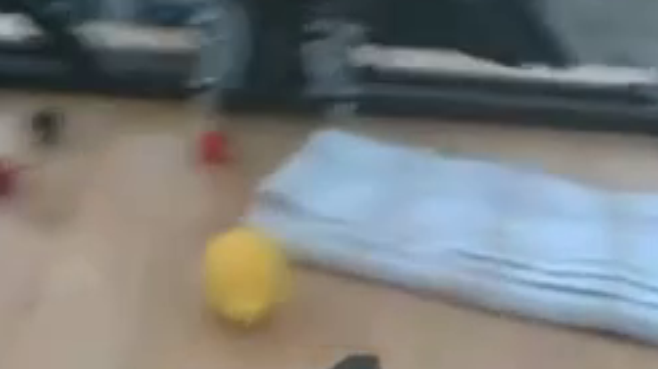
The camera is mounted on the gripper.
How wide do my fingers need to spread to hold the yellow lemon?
approximately 4.1cm
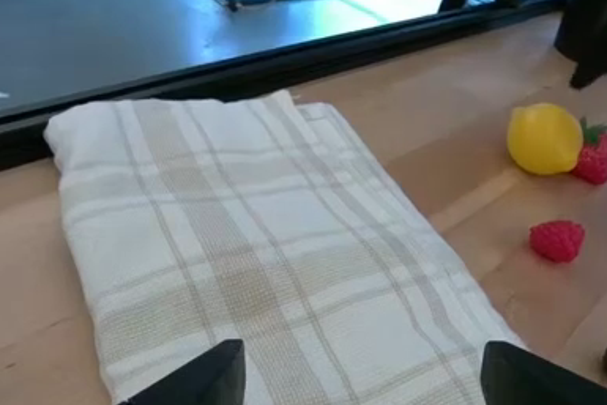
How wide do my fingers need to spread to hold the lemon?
approximately 4.6cm
